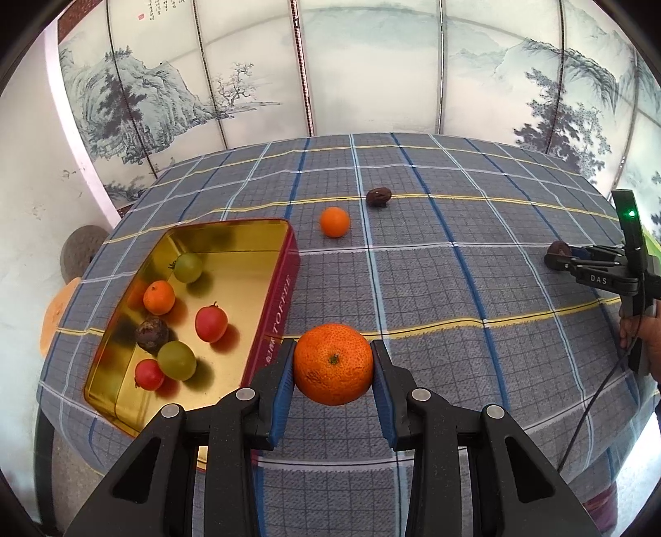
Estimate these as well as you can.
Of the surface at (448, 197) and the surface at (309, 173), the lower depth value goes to the surface at (448, 197).
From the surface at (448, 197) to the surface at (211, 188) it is 42.9cm.
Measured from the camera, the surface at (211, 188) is 43.7cm away.
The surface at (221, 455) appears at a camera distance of 4.7cm.
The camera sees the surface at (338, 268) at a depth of 26.9cm.
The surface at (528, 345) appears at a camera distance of 18.4cm.
